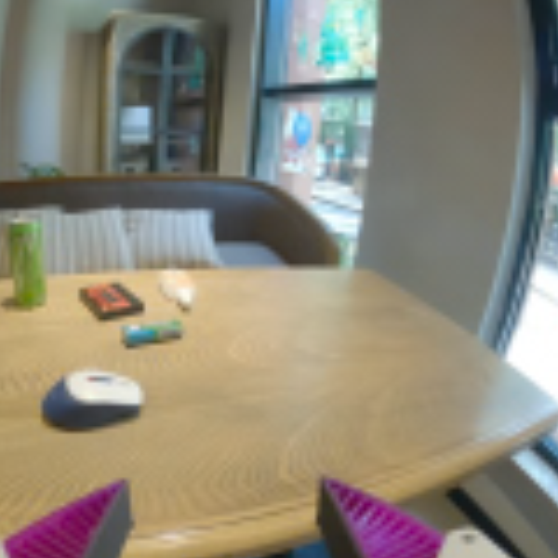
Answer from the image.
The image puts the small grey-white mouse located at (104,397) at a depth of 374 millimeters.
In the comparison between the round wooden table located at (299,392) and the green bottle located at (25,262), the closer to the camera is the round wooden table.
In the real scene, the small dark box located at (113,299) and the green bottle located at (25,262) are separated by 164 millimeters, point to point.
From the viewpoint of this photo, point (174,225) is 1539 millimeters away.
